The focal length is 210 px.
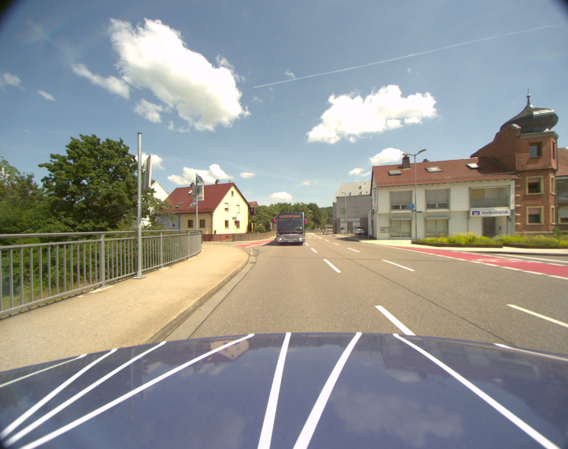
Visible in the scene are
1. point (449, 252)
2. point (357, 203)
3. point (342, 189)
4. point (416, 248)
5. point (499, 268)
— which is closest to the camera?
point (499, 268)

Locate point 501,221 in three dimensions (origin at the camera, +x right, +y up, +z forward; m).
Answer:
(22.00, 0.24, 20.58)

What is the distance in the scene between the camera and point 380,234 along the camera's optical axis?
23415 mm

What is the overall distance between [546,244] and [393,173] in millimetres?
14500

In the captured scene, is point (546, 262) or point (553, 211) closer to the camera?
point (546, 262)

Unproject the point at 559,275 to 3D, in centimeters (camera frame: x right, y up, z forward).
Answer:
(869, -161, 632)

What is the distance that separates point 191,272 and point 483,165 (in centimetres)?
3009

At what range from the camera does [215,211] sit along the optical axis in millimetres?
30457

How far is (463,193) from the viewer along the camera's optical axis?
20.7 m

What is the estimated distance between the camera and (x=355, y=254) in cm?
1239

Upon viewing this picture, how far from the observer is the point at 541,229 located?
1882cm

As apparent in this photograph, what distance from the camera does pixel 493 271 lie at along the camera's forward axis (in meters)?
7.13

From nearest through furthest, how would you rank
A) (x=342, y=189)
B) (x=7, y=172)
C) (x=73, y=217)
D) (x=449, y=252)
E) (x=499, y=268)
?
1. (x=499, y=268)
2. (x=449, y=252)
3. (x=73, y=217)
4. (x=7, y=172)
5. (x=342, y=189)

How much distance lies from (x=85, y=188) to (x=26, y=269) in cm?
2097

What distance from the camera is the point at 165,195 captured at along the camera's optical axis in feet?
133

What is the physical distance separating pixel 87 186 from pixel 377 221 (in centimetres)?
2910

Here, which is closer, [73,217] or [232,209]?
[73,217]

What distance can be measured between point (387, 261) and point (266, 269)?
5796mm

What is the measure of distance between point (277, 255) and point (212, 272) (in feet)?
18.5

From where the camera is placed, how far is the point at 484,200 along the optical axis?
798 inches

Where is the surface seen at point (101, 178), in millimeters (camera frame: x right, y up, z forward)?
(-16867, 4228, 19771)

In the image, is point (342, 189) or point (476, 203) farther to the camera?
point (342, 189)

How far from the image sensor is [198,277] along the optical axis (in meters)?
6.55
